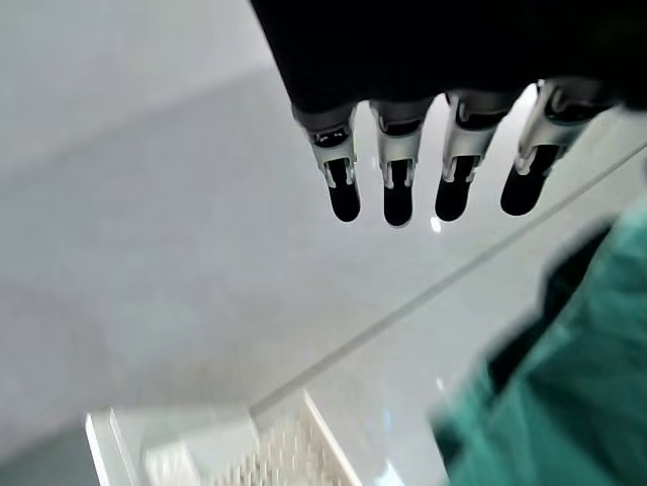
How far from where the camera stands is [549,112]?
5.13 inches

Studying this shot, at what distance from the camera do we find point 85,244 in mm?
577

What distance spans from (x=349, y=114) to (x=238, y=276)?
21.01 inches

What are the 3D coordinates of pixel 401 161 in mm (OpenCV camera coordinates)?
(35, -50, 159)

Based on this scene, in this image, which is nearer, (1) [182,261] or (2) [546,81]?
(2) [546,81]

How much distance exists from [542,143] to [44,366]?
73.4cm

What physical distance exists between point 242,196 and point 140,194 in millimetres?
192

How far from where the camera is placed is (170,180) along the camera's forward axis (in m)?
0.615

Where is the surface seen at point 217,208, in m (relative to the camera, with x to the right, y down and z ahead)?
(-0.219, -0.104, 0.609)

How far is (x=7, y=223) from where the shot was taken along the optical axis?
570 millimetres

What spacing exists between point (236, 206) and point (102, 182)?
25.6 cm

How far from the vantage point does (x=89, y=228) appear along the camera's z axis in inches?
23.02

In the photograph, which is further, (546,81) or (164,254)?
(164,254)

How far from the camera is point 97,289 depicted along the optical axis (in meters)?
0.564

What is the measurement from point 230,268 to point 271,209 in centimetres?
13.8

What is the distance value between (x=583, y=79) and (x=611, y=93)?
5.5 cm

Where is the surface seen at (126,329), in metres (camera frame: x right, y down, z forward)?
(-0.359, 0.118, 0.556)

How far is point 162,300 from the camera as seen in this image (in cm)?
57.1

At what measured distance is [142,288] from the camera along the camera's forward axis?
1.875ft

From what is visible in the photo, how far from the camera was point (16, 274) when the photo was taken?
1.817 feet
